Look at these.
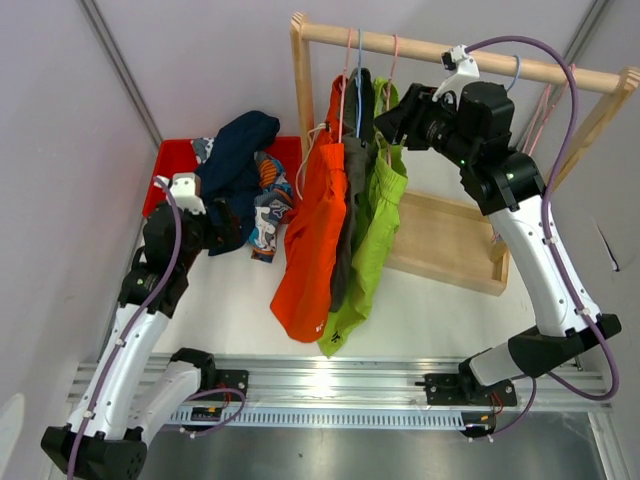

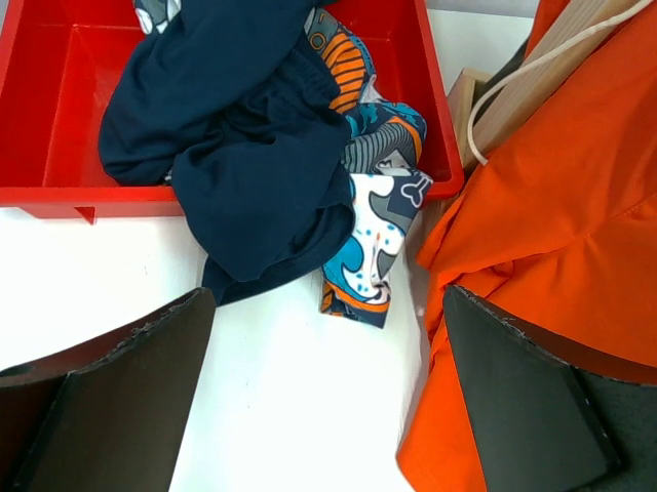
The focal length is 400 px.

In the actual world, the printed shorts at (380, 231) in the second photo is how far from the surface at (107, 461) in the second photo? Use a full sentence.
The distance of the printed shorts at (380, 231) in the second photo from the surface at (107, 461) in the second photo is about 29.2 cm.
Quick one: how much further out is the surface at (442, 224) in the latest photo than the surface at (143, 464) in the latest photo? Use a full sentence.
Along the optical axis, the surface at (442, 224) in the latest photo is offset behind the surface at (143, 464) in the latest photo by 27.3 cm.
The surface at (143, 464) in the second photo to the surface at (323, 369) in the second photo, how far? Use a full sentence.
As the crow flies, the surface at (143, 464) in the second photo to the surface at (323, 369) in the second photo is 29.1 cm.
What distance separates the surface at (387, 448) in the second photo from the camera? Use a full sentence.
The range from the camera to the surface at (387, 448) in the second photo is 35.6 cm.
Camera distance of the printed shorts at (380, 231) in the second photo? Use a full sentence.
The distance between the camera and the printed shorts at (380, 231) in the second photo comes out to 35.2 cm.
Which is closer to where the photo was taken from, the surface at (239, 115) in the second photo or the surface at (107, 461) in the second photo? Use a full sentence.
Between the surface at (239, 115) in the second photo and the surface at (107, 461) in the second photo, the one more in the foreground is the surface at (107, 461) in the second photo.
